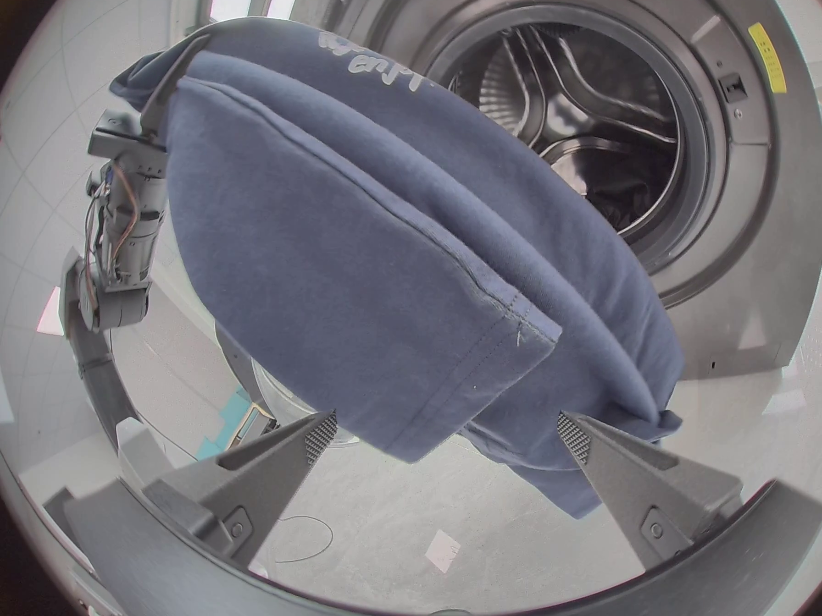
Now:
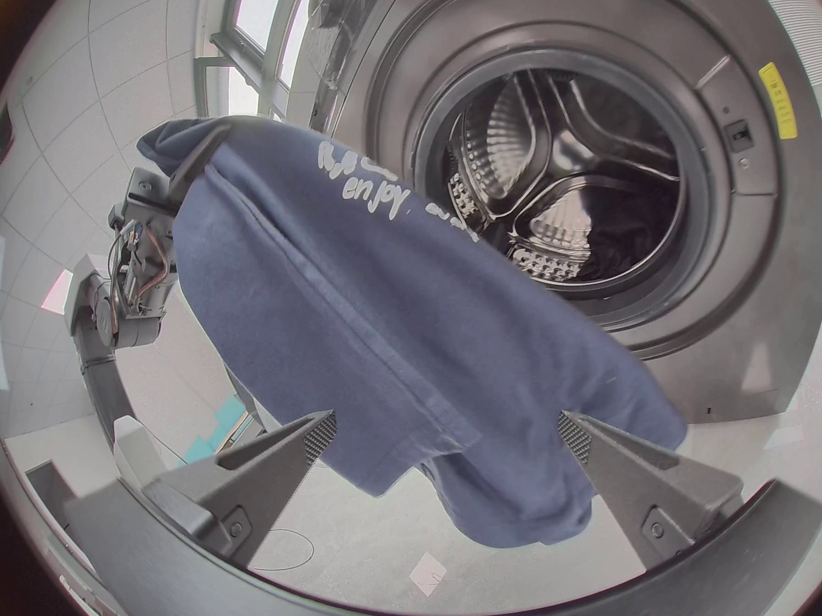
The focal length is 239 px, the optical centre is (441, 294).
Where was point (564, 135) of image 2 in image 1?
[559, 99]
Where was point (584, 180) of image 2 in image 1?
[578, 143]
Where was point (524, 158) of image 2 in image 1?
[517, 124]
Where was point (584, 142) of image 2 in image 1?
[578, 104]
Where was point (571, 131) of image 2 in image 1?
[565, 95]
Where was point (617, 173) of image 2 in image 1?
[612, 135]
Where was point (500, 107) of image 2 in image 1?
[491, 74]
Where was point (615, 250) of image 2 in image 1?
[615, 207]
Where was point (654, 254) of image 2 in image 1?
[655, 208]
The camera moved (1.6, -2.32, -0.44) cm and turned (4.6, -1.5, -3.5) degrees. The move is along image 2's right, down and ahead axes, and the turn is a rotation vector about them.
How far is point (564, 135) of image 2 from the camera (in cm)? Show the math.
In image 1: (559, 99)
Lens distortion: too large to triangulate
Estimated depth ≈ 36.2 cm
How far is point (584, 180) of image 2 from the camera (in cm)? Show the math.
In image 1: (578, 143)
Lens distortion: too large to triangulate
Estimated depth ≈ 39.7 cm
